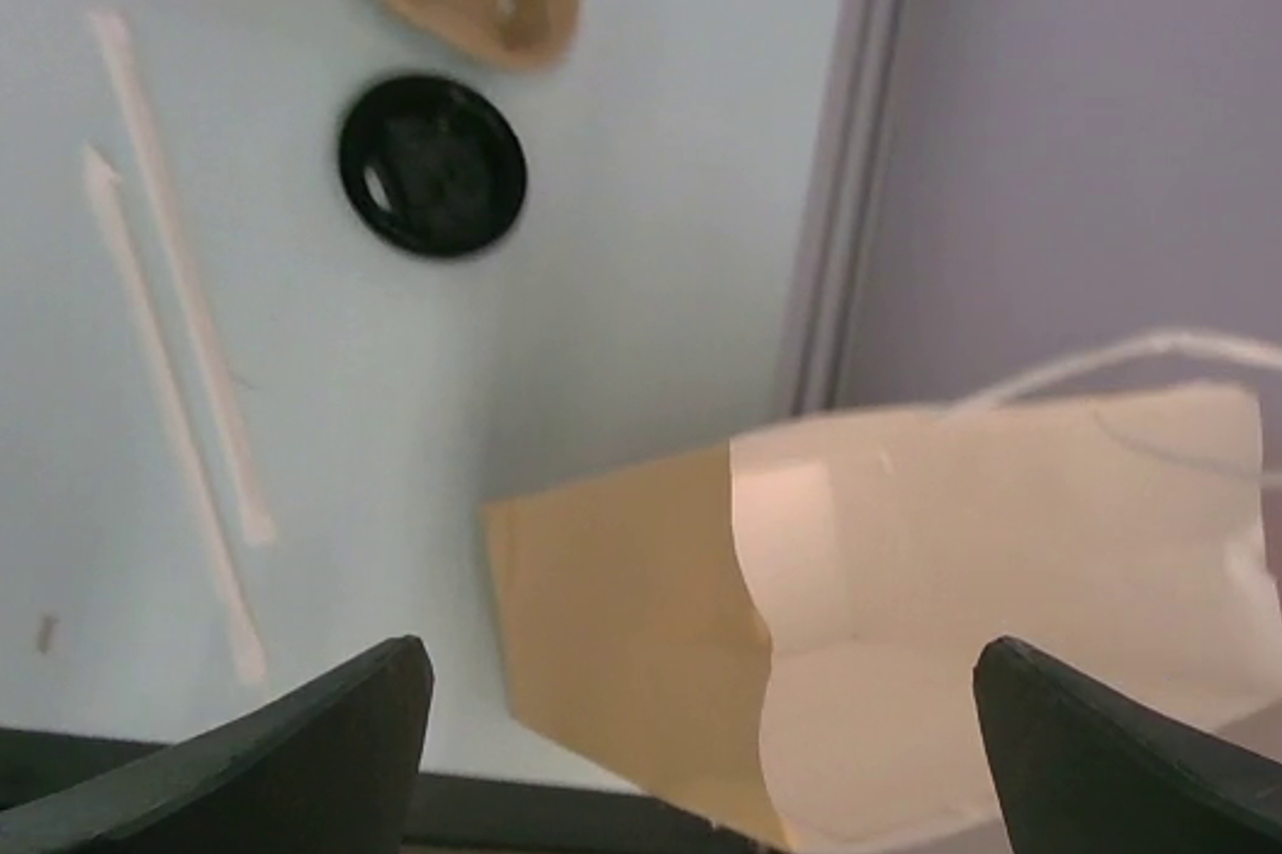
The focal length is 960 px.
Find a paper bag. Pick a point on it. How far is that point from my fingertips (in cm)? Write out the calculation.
Where the fingertips would meet: at (698, 640), depth ≈ 14.9 cm
Paper bag: at (940, 599), depth ≈ 27.4 cm
Ahead = object depth - fingertip depth = 27.4 - 14.9 = 12.5 cm
Right of the fingertips ≈ 6.8 cm
Down from the fingertips ≈ 0.3 cm
Total distance = √(ahead² + right² + down²) = √(12.5² + 6.8² + 0.3²) = 14.2 cm
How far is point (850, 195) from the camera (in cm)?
56.8
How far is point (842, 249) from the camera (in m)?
0.566
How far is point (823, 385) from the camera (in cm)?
56.6
